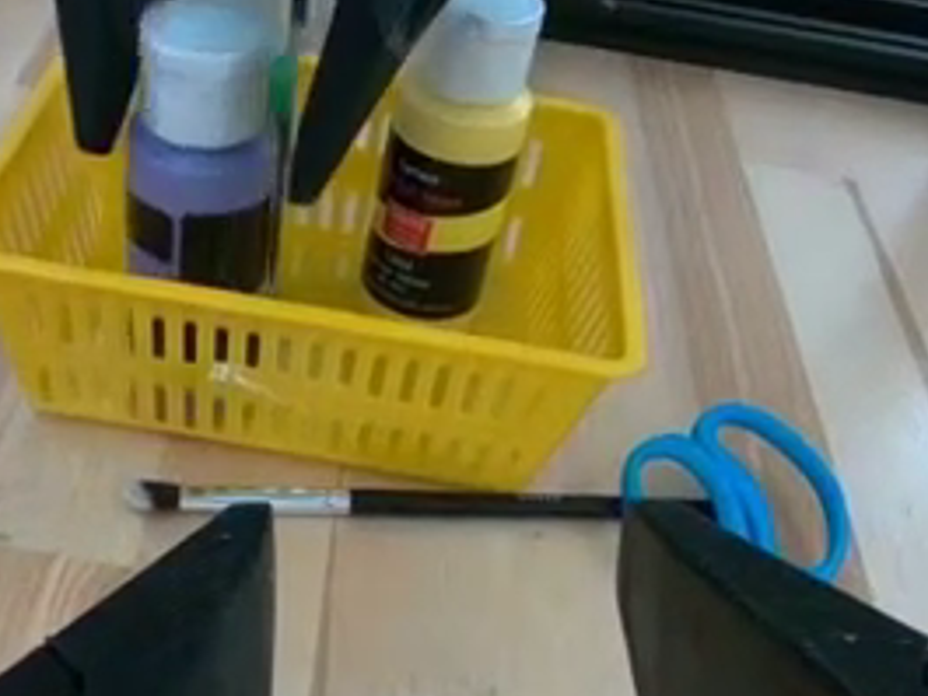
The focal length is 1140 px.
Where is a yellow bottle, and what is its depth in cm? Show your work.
Location: (467, 103)
Opposite edges: (391, 129), (517, 161)
Apparent size = sqrt((517 - 391)**2 + (161 - 129)**2) = 130 px
Real size ~ 3.1 cm
Distance = focal length * real size / apparent size = 1140 * 3.1 / 130 = 27.2 cm
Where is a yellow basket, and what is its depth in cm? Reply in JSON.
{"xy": [288, 372], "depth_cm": 25.5}
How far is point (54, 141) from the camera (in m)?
0.29
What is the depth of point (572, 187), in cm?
31.7
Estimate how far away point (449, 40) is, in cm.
25.8
